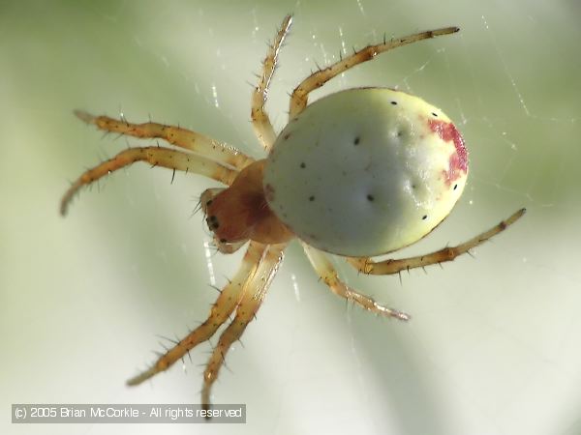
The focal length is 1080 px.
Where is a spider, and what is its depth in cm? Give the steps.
Pixel: (312, 189)
Endpoints: (64, 213), (459, 139)
Size in the image = √((459 − 64)² + (213 − 139)²) = 402 px
True size ≈ 1.0 cm
Distance from the camera = focal length × true size ÷ size in the image = 1080 × 1.0 ÷ 402 = 2.7 cm
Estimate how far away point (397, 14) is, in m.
0.041
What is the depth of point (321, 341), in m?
0.041
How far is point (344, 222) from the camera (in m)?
0.027
